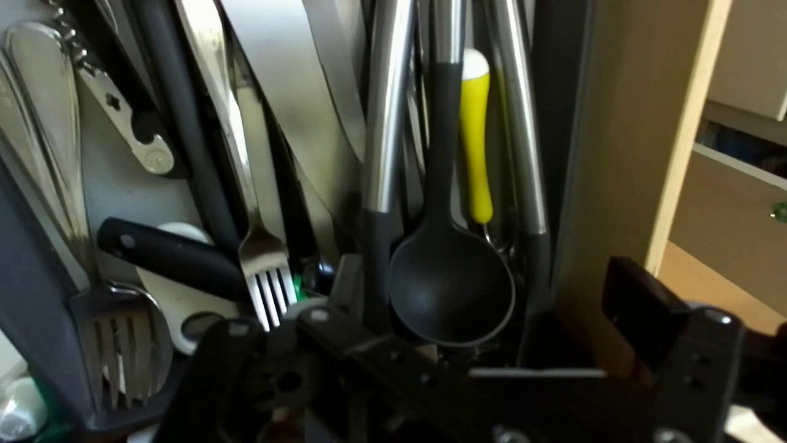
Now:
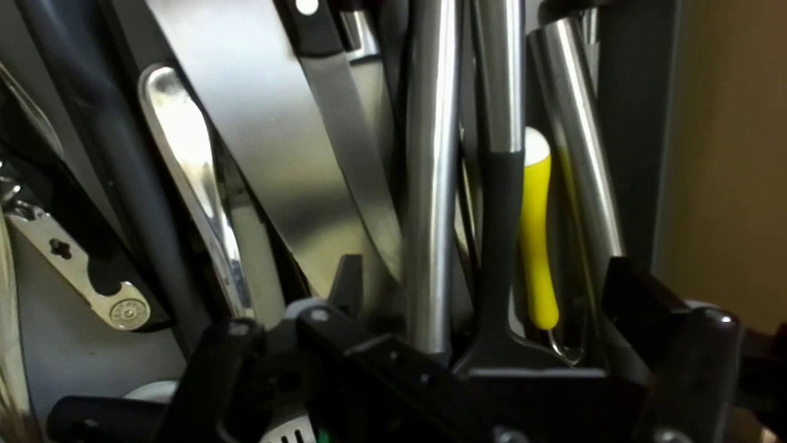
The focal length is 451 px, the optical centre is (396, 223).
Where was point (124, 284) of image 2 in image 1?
[156, 137]
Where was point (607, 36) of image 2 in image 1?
out of view
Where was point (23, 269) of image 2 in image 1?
[85, 116]
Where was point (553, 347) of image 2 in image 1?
[486, 237]
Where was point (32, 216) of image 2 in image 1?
[94, 75]
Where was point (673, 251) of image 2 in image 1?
[588, 168]
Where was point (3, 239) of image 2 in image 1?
[71, 86]
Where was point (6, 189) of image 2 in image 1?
[76, 52]
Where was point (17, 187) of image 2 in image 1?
[84, 51]
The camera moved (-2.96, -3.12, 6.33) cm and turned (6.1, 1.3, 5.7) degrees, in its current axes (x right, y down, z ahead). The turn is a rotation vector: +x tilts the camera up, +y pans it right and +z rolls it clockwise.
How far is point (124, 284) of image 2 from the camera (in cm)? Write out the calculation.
In image 1: (156, 137)
Lens distortion: small
Without the rotation = (156, 137) rotated by (-6.1, -1.3, -5.7) degrees = (141, 210)
Shift in y = 210 - 284 = -74 px
Pixels from centre = 210 - 223 = -13 px
Depth = (focal length · move down - pixels from centre · move ahead) / shift = (451 · (-3.12) - (-13) · 6.33) / (-74) = (-1407.12 - (-82.29)) / (-74) = -1324.83 / (-74) = 17.9 cm
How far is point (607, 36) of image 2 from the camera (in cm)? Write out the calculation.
In image 1: out of view, so can't triangulate
Estimated depth ≈ 20.0 cm
